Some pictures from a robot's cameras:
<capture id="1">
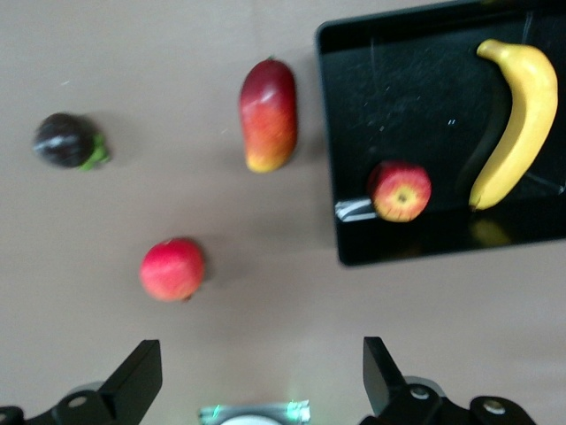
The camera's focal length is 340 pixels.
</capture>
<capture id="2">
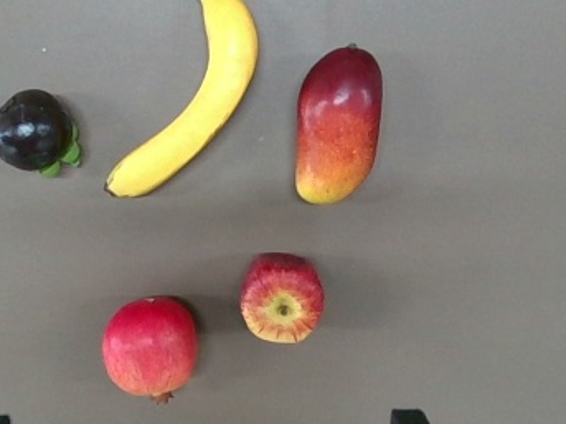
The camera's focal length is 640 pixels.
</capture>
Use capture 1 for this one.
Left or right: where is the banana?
Right.
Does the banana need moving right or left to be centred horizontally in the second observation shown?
Right.
